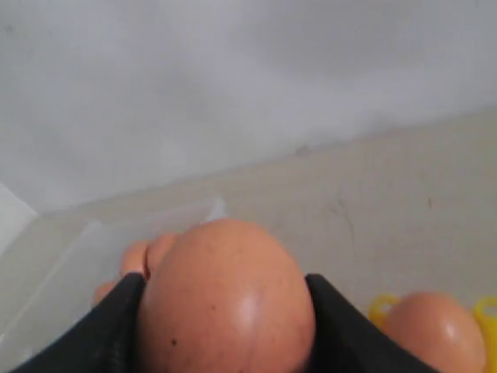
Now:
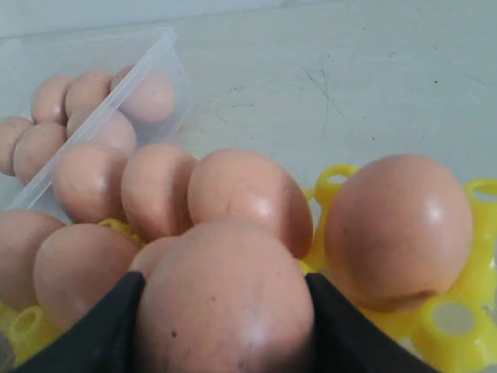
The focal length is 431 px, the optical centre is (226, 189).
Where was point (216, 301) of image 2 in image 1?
moved
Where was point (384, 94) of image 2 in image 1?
[390, 216]
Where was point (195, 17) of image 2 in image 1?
[230, 167]
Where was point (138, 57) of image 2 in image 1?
[197, 216]
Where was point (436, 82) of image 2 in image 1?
[426, 201]
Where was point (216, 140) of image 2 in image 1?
hidden
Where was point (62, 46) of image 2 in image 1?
[137, 216]
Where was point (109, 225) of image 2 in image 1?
hidden
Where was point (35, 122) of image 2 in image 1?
hidden
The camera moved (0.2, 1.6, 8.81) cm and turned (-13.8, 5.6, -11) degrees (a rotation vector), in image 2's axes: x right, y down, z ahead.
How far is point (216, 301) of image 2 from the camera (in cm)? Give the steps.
In image 1: it moved, so can't triangulate
Depth ~ 8.6 cm
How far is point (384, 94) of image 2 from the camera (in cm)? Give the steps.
In image 1: (390, 216)
Lens distortion: small
Without the rotation = (390, 216) rotated by (13.8, -5.6, 11) degrees = (346, 139)
Parallax in y = 139 - 94 = 45 px
Pixels from centre = 139 - 189 = -50 px
Depth = (focal length * move down - pixels from centre * move ahead) / parallax = (431 * 1.6 - (-50) * 8.81) / 45 = (689.6 - (-440.5)) / 45 = 1130.1 / 45 = 25.1 cm
